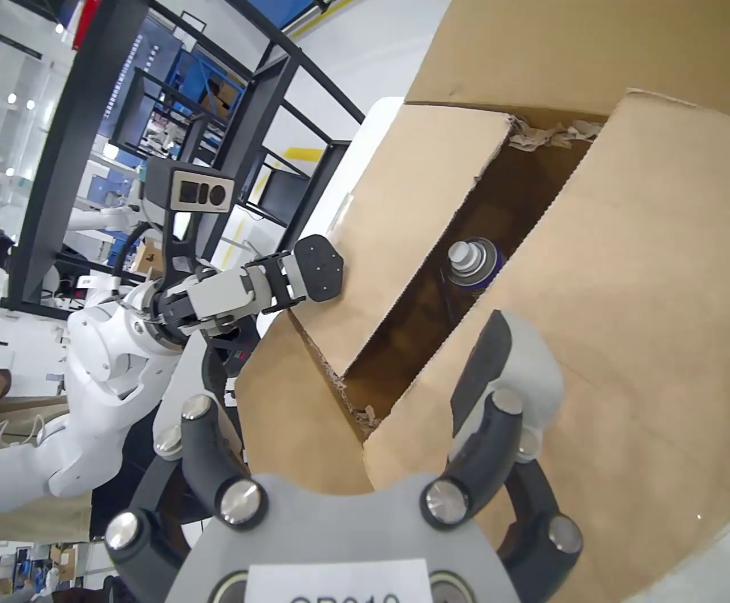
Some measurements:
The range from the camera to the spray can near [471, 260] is 21.8 centimetres.
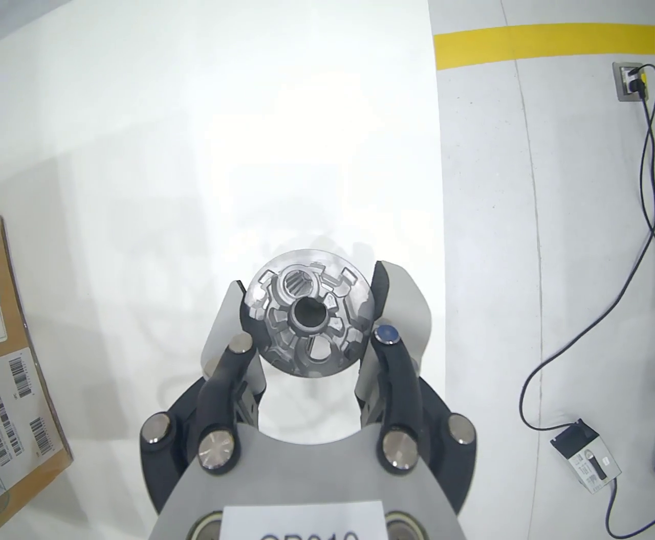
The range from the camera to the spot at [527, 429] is 72.7 centimetres.
